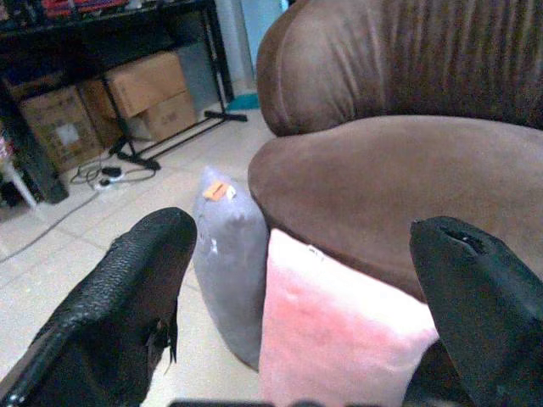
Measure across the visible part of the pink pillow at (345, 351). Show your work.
True span: about 23.3 cm
Opposite edges: (264, 311), (408, 383)
Apparent span = sqrt((408 - 264)^2 + (383 - 311)^2) = 161 px
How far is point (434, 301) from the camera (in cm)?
8.7
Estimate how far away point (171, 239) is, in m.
0.082
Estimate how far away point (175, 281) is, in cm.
8.2
